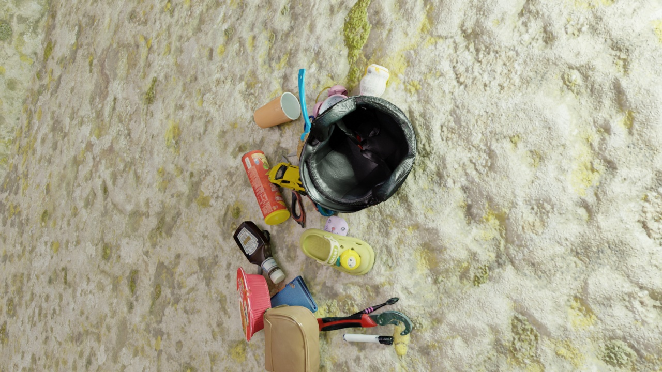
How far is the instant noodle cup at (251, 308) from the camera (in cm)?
125.4
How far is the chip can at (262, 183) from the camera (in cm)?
132.1
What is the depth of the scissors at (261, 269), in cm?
134.4
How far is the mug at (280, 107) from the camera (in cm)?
133.5
